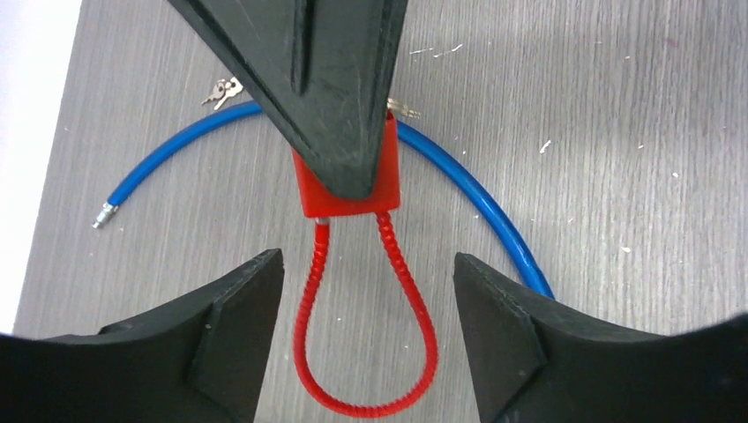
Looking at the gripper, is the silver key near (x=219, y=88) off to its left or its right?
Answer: left
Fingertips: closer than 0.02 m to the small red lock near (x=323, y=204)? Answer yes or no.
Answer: No.
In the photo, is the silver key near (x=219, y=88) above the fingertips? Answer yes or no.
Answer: Yes.
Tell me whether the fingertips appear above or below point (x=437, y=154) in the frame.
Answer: Below.
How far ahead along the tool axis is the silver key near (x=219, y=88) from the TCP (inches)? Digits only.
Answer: 9.0
